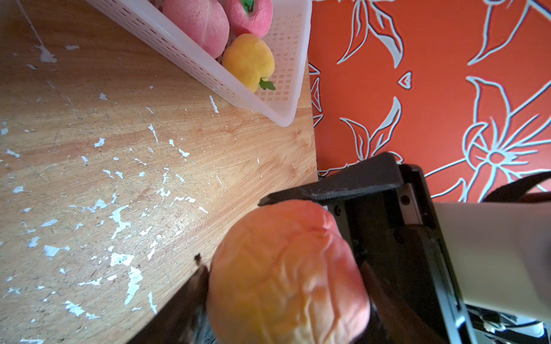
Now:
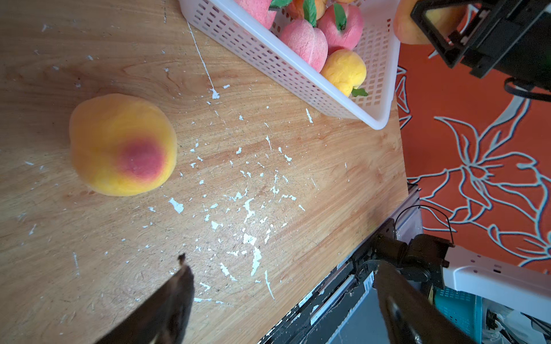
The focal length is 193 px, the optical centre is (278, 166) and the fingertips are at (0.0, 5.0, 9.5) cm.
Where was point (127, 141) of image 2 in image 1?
out of view
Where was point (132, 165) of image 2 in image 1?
out of view
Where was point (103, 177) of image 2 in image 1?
out of view
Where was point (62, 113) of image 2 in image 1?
out of view
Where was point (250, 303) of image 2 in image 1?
[122, 340]
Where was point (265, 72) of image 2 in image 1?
[144, 40]
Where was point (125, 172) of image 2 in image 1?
out of view
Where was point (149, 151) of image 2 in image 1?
out of view
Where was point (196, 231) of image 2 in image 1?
[9, 265]
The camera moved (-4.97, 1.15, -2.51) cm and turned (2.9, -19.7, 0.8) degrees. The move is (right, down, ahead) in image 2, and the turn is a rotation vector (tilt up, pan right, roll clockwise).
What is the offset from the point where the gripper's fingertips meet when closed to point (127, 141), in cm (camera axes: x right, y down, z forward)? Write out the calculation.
Match in image 1: out of view, so can't triangulate
Estimated depth ≈ 14.1 cm
Right of the camera = (x − centre x) × depth ÷ focal length = (127 − 278) × 14.1 ÷ 193 = -11.0 cm
Down from the camera = (y − centre y) × depth ÷ focal length = (141 − 166) × 14.1 ÷ 193 = -1.8 cm
Offset = (right, down, depth) − fingertips = (-11.0, -1.8, 14.1) − (0.0, 5.0, 9.5) = (-11.0, -6.8, 4.6) cm
Would closing now pinch that exact spot? no
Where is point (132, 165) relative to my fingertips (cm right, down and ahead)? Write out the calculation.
Match in image 1: out of view, so can't triangulate
Estimated depth ≈ 14.6 cm
Right of the camera = (x − centre x) × depth ÷ focal length = (132 − 278) × 14.6 ÷ 193 = -11.0 cm
Down from the camera = (y − centre y) × depth ÷ focal length = (165 − 166) × 14.6 ÷ 193 = -0.1 cm
Offset = (right, down, depth) − fingertips = (-11.0, -0.1, 14.6) − (0.0, 5.0, 9.5) = (-11.0, -5.1, 5.1) cm
Would closing now pinch that exact spot? no
